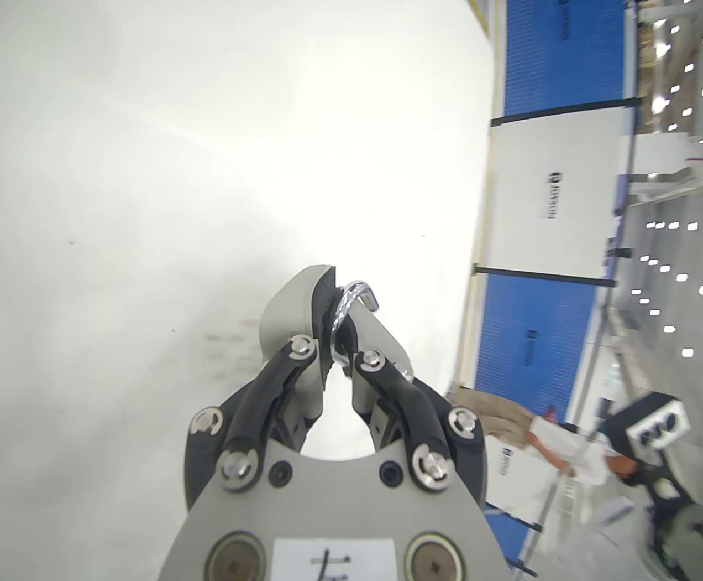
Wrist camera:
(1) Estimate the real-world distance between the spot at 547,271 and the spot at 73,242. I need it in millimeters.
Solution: 3166 millimetres
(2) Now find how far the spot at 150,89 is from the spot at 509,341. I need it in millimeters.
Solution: 3375 millimetres
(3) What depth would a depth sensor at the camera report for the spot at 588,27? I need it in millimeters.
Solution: 1890 millimetres
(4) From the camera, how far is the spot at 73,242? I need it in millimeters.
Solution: 83 millimetres
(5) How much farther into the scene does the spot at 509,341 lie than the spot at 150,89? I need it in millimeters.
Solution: 2790 millimetres
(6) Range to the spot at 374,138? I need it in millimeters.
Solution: 198 millimetres
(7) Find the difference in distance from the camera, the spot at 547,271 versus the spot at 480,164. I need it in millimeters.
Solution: 2129 millimetres
